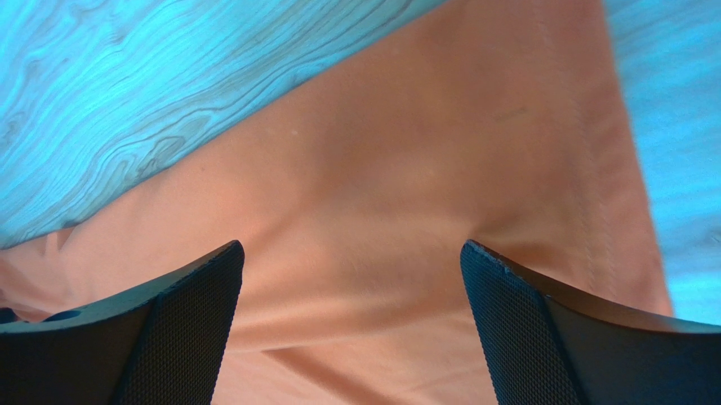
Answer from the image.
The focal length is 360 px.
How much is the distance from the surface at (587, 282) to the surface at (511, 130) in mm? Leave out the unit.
72

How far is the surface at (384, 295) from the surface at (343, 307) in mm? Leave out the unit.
30

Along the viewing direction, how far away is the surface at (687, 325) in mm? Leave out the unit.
61

